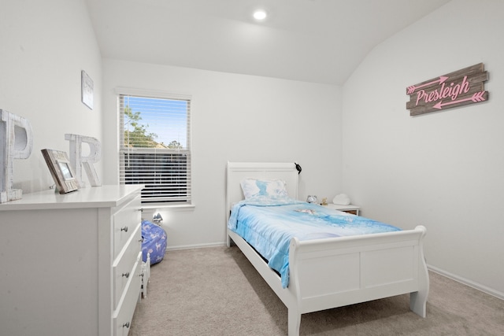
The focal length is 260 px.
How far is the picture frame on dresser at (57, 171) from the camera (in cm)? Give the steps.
Edges: (49, 148), (68, 193)
Actual size ≈ 25.4 cm
Size in pixels = sqrt((68 - 49)^2 + (193 - 148)^2) = 49 px
Distance = focal length * actual size / size in pixels = 260 * 25.4 / 49 = 134.8 cm
